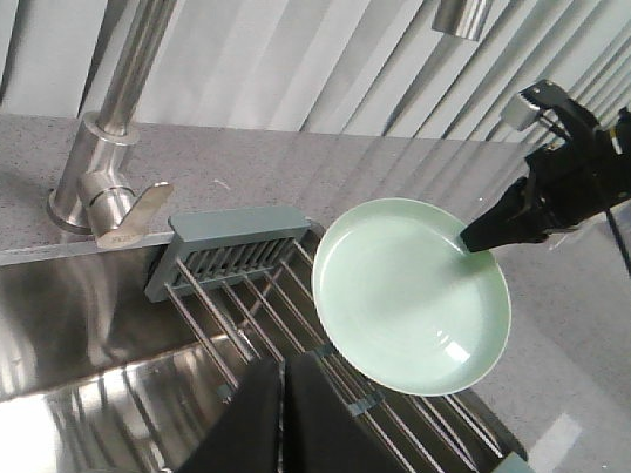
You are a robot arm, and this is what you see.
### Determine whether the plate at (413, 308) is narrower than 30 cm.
yes

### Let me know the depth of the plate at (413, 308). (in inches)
20.4 in

